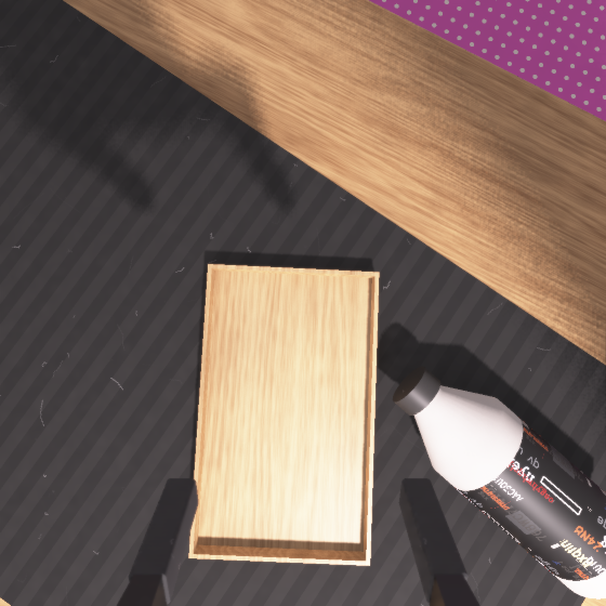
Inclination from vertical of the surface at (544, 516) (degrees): 74
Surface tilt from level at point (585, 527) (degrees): 4
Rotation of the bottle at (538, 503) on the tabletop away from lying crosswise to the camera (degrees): 41
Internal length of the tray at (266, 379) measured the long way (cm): 19
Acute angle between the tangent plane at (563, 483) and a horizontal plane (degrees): 27
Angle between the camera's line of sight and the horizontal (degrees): 85
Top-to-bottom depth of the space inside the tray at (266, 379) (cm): 1
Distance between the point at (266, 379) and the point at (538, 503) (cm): 18
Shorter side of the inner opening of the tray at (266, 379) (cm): 11
